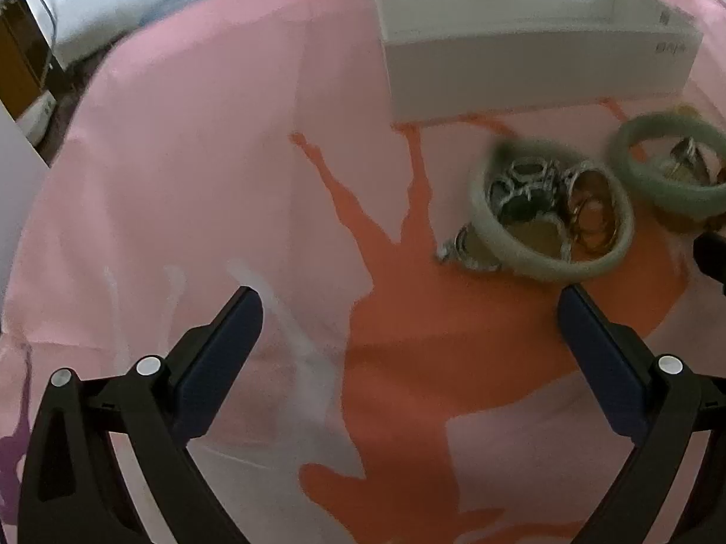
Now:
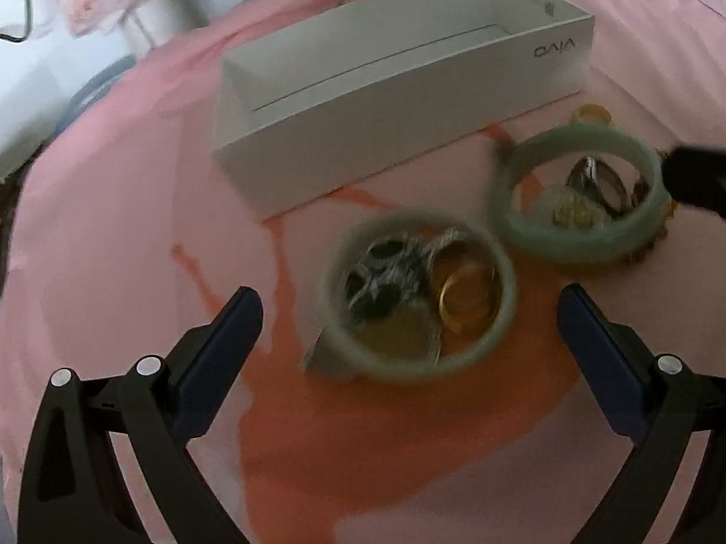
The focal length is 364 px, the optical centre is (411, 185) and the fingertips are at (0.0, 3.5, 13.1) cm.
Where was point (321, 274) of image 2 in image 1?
[477, 174]
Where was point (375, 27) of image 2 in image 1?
out of view
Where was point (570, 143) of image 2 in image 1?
[674, 126]
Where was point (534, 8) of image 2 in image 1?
[651, 14]
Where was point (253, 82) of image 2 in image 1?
[398, 8]
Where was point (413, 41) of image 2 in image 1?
[542, 15]
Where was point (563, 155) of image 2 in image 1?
[664, 137]
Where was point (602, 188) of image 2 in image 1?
[696, 166]
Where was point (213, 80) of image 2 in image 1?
[341, 2]
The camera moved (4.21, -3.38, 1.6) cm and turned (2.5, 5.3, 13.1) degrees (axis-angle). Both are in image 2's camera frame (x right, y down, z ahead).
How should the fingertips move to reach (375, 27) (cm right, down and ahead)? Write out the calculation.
Match in image 1: out of view, so can't triangulate
Depth by eye: about 21.1 cm
Right of the camera: about -2.2 cm
Down from the camera: about -9.9 cm
Offset = (right, down, depth) - fingertips = (-2.2, -9.9, 21.1) - (0.0, 3.5, 13.1) = (-2.2, -13.4, 8.0) cm
If I closed now, would that point be between the fingertips? no
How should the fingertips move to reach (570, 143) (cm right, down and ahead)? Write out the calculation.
Match in image 1: (674, 126)
Lens distortion: too large to triangulate
Depth by eye: about 15.0 cm
Right of the camera: about 7.1 cm
Down from the camera: about -1.9 cm
Offset = (right, down, depth) - fingertips = (7.1, -1.9, 15.0) - (0.0, 3.5, 13.1) = (7.1, -5.4, 1.9) cm
If I closed now, would that point be between the fingertips? no
